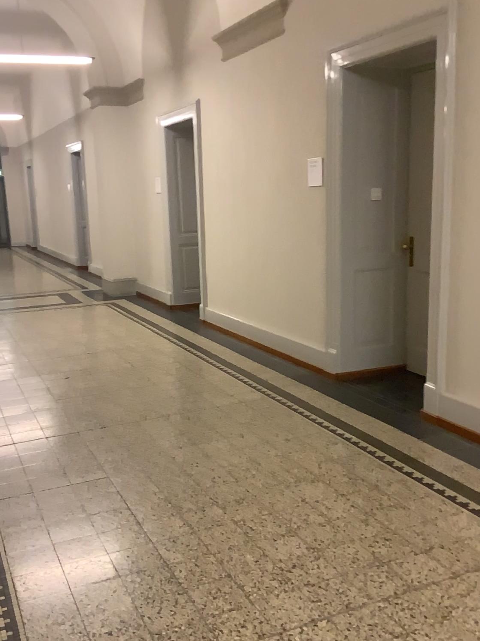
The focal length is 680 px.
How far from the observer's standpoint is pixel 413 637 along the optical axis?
234cm

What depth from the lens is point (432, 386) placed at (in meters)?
4.40

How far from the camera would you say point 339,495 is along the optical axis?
3411mm

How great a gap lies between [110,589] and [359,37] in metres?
3.75

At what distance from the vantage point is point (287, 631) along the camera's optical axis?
2.39 metres

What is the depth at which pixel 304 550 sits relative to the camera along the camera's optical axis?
9.54 ft

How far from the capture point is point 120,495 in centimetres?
345

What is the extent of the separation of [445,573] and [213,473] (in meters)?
1.39

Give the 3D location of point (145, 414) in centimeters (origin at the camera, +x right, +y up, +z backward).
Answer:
(-64, -65, -466)

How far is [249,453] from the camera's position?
3.96 meters

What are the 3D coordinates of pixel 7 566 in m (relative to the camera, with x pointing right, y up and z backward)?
(-0.97, -1.02, -2.82)

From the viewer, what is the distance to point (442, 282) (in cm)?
422

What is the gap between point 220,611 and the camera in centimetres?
250

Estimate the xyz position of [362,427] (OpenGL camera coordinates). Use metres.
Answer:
(0.77, -0.68, -4.32)
